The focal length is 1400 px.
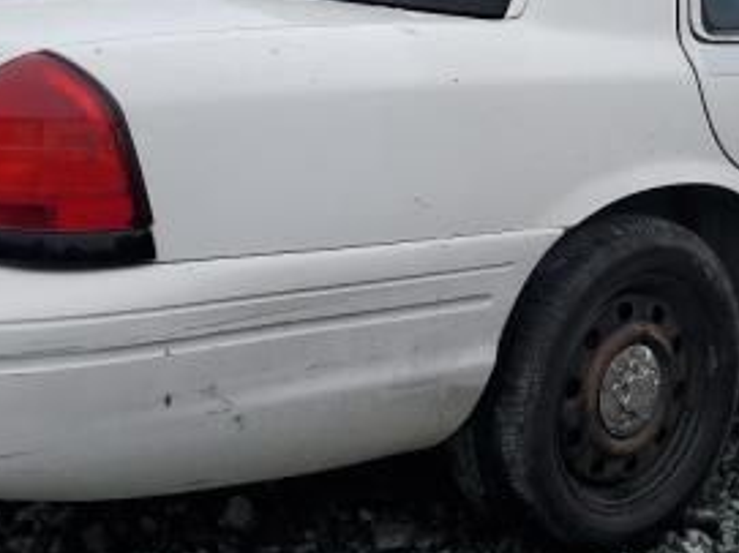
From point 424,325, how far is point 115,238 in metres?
0.56

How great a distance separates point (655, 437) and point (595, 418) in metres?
0.20

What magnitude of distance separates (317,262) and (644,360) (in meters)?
0.84

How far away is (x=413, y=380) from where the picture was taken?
2.40m

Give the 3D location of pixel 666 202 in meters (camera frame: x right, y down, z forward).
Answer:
(0.61, -0.15, 2.84)

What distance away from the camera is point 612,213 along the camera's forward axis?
2.68m

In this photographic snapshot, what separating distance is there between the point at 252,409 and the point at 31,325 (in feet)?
1.24

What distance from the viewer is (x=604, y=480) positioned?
2778mm

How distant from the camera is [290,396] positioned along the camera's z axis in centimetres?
227

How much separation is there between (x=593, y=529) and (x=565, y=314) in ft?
1.54

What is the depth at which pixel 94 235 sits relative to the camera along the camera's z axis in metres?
2.11

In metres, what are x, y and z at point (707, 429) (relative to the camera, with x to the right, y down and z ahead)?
(0.70, 0.32, 2.89)

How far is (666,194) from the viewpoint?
9.19 feet

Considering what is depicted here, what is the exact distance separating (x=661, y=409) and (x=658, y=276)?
29cm

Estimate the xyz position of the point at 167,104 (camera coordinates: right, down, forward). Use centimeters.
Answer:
(-30, -26, 213)

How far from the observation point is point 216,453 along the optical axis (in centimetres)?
226

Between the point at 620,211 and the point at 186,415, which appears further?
the point at 620,211

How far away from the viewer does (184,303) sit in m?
2.13

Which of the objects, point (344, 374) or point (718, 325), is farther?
point (718, 325)

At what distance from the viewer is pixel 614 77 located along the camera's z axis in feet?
8.56

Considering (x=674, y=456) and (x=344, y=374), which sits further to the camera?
(x=674, y=456)
